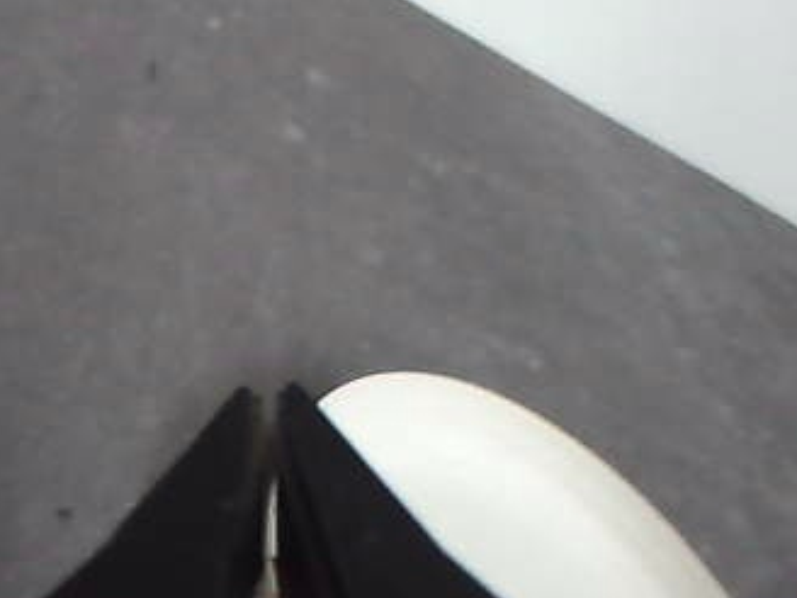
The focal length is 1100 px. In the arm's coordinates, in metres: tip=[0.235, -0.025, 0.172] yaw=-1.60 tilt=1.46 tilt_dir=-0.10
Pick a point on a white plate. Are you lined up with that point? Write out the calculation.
White plate: at (521, 545)
Going straight down, the gripper lands: below the picture
Error right in the picture ≈ 0.183 m
Error up in the picture ≈ 0.179 m
Picture right, in the arm's axes = (cos(yaw), sin(yaw)) = (cos(-1.60), sin(-1.60)) = (-0.029, -1.000)
Picture up, in the arm's axes = (-sin(yaw), cos(yaw)) = (1.000, -0.029)
Move = error right × picture right + error up × picture up = 0.183 × (-0.029, -1.000) + 0.179 × (1.000, -0.029) = (0.174, -0.188) m
Goal = tip + move = (0.235, -0.025) + (0.174, -0.188) = (0.409, -0.213) m
Length of the move = √(0.174² + (-0.188)²) = 0.256 m
Lined up (within 0.02 m)? 0.256 ≥ 0.02, so no
